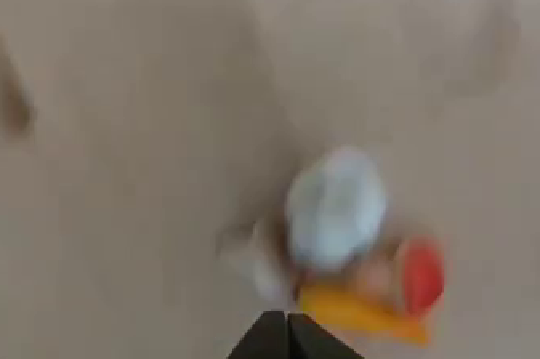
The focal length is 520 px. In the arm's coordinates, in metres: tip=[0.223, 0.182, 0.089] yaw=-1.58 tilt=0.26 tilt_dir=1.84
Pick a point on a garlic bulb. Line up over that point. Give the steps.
Garlic bulb: at (335, 210)
Where the gripper would land: (325, 222)
Error right in the picture ≈ 0.003 m
Error up in the picture ≈ 0.003 m
Picture right, in the arm's axes = (cos(yaw), sin(yaw)) = (cos(-1.58), sin(-1.58)) = (-0.009, -1.000)
Picture up, in the arm's axes = (-sin(yaw), cos(yaw)) = (1.000, -0.009)
Move = error right × picture right + error up × picture up = 0.003 × (-0.009, -1.000) + 0.003 × (1.000, -0.009) = (0.003, -0.003) m
New position = tip + move = (0.223, 0.182) + (0.003, -0.003) = (0.226, 0.179) m
Distance to move = √(0.003² + (-0.003)²) = 0.004 m
Lined up before the move (within 0.02 m)? 0.004 < 0.02, so yes
